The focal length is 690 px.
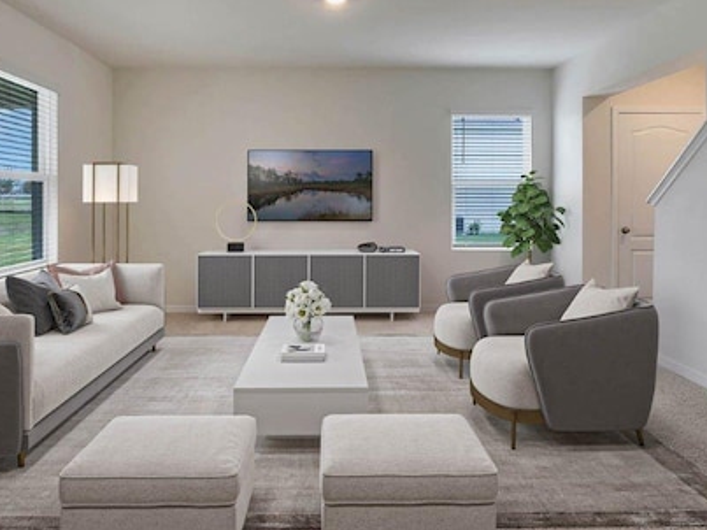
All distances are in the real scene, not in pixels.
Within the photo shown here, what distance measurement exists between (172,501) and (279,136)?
5.79 m

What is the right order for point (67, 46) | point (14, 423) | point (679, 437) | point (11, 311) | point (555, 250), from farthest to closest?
point (555, 250), point (67, 46), point (11, 311), point (679, 437), point (14, 423)

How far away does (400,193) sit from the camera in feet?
25.1

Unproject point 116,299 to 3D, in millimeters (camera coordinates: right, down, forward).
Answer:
(-1915, 277, 5533)

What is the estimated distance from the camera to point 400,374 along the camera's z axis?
4813mm

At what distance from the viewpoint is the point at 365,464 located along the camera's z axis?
2266 mm

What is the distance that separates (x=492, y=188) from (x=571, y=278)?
138 cm

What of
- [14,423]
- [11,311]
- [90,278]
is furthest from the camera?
[90,278]

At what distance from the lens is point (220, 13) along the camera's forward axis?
17.5 ft

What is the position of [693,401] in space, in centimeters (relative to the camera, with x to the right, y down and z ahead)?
(207, 83, 425)

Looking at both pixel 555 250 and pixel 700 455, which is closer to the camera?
pixel 700 455

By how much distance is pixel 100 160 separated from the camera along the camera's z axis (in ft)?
23.5

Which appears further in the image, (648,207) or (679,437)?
(648,207)

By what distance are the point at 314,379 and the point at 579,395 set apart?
4.18 ft

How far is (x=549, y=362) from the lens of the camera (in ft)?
10.8

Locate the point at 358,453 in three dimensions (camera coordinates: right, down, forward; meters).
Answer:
(0.02, 0.63, 2.32)

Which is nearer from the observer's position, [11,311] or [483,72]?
[11,311]

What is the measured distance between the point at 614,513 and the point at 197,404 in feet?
7.94

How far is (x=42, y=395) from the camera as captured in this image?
3.26 metres

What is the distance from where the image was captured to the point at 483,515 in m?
2.26

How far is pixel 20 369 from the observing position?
3.00 m

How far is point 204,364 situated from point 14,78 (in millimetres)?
2624

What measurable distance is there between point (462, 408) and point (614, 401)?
0.95 meters
